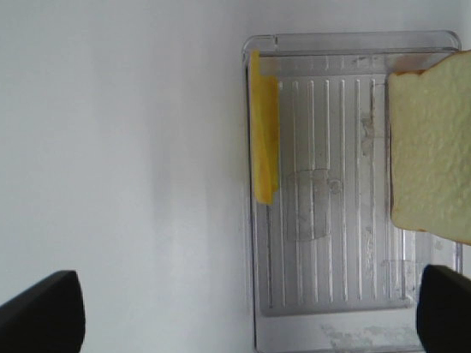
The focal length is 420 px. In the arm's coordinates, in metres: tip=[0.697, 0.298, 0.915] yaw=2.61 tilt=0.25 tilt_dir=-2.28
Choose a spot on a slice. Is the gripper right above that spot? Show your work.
Slice: at (459, 111)
Where the gripper would land: (233, 202)
Gap right in the picture ~ 0.117 m
Gap up in the picture ~ 0.062 m
Picture right, in the arm's axes = (cos(yaw), sin(yaw)) = (cos(2.61), sin(2.61)) = (-0.862, 0.507)
Picture up, in the arm's axes = (-sin(yaw), cos(yaw)) = (-0.507, -0.862)
Move = gap right * picture right + gap up * picture up = 0.117 * (-0.862, 0.507) + 0.062 * (-0.507, -0.862) = (-0.132, 0.006) m
New position = tip + move = (0.697, 0.298) + (-0.132, 0.006) = (0.565, 0.304) m
Length of the move = sqrt((-0.132)**2 + 0.006**2) = 0.132 m
Lined up (within 0.02 m)? 0.132 >= 0.02, so no
